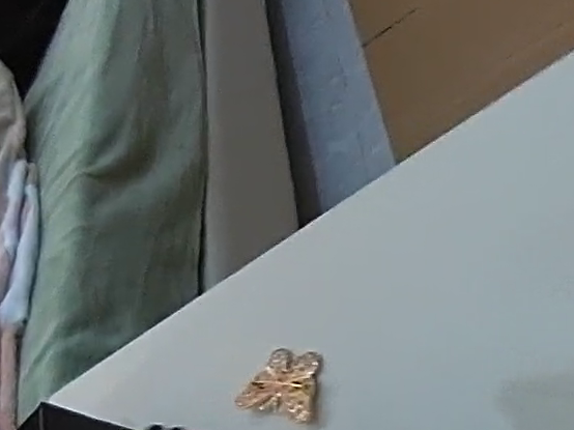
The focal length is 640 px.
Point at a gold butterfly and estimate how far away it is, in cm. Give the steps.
Location: (285, 388)
Opposite edges: (275, 414), (291, 350)
Apparent size = √((291 − 275)² + (414 − 350)²) = 66 px
Physical size ≈ 2.7 cm
Depth = focal length × physical size / apparent size = 640 × 2.7 / 66 = 26.2 cm
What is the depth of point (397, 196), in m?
0.251
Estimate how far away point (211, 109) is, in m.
0.791
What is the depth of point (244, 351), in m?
0.280
